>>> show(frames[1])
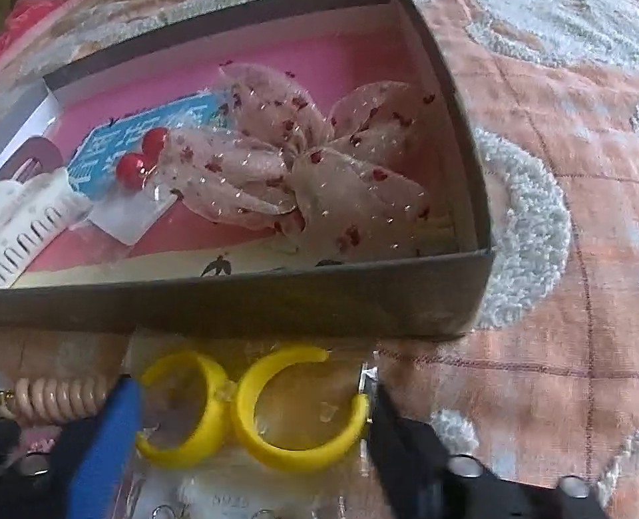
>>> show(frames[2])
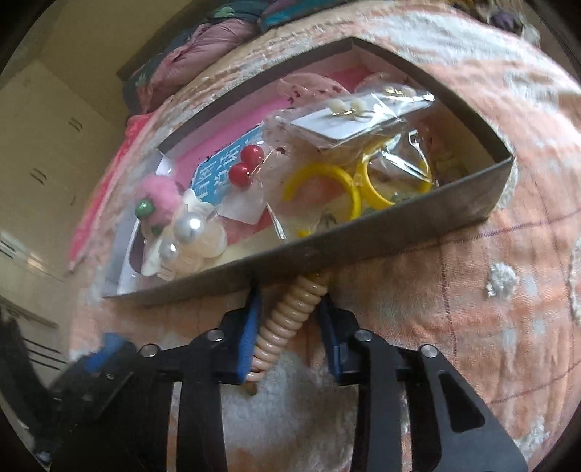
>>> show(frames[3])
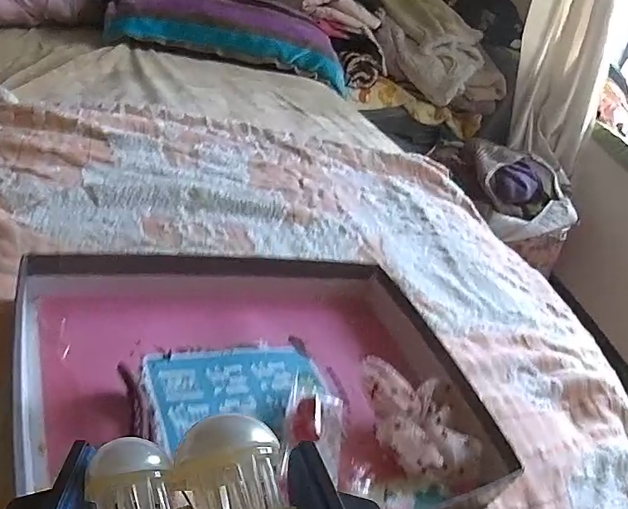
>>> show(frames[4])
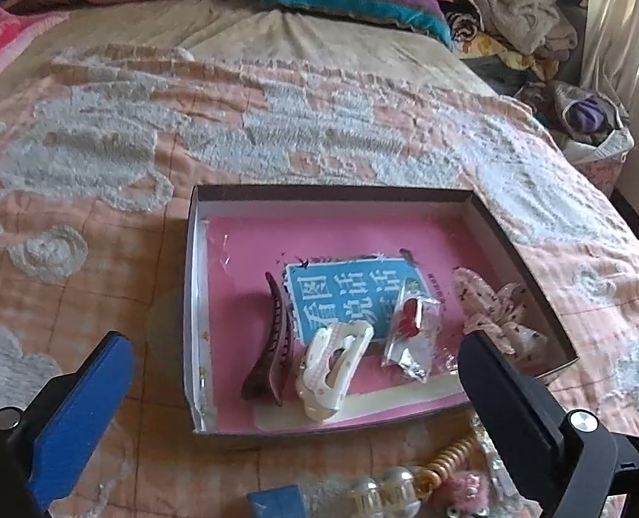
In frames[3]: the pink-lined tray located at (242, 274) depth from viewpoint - 39.7 cm
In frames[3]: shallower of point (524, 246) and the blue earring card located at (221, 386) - The blue earring card located at (221, 386)
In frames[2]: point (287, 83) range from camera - 13.0 cm
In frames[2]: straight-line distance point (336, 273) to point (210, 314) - 8.6 cm
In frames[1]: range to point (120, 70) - 27.3 cm
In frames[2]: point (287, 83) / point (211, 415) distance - 18.0 cm
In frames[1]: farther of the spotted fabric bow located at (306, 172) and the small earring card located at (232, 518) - The spotted fabric bow
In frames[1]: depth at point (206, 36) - 25.5 cm
